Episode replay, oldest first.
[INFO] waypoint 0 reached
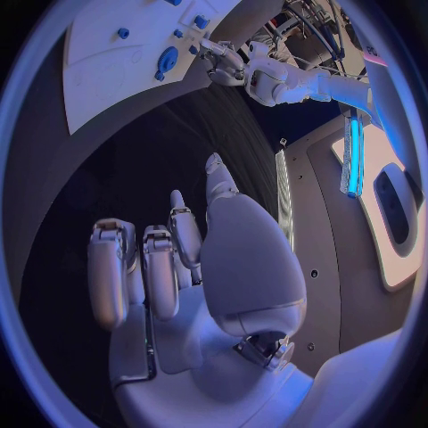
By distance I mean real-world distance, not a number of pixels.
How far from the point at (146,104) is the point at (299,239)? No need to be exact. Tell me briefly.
Approximately 1.8 metres.
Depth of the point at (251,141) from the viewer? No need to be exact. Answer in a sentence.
The point at (251,141) sits about 1.6 metres away.
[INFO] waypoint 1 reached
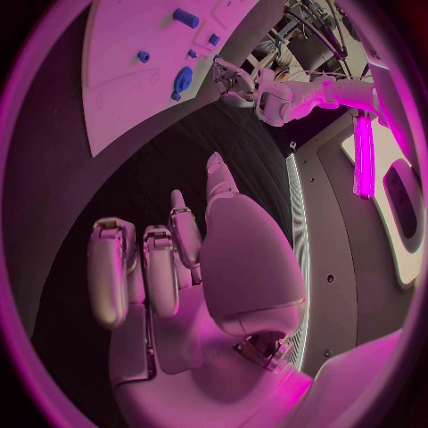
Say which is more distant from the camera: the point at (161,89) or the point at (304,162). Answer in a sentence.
The point at (304,162) is further.
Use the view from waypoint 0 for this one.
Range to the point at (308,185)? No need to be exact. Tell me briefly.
About 1.5 metres.
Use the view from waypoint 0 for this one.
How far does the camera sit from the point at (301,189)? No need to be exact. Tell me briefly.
Looks like 1.6 metres.
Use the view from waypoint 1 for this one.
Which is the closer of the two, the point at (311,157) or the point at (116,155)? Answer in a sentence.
The point at (116,155) is nearer the lens.
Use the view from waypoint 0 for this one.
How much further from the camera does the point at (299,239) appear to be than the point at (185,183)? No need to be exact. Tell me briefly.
0.7 metres more distance.
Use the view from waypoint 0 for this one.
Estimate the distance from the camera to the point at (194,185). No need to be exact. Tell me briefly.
Depth: 0.7 metres.
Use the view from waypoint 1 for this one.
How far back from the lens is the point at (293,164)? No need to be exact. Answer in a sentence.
It's about 2.3 metres away.
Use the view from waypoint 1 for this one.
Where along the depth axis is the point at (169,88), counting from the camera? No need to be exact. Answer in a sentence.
I'd say 0.2 metres.
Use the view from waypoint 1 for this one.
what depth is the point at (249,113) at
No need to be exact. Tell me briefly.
Estimated at 1.9 metres.
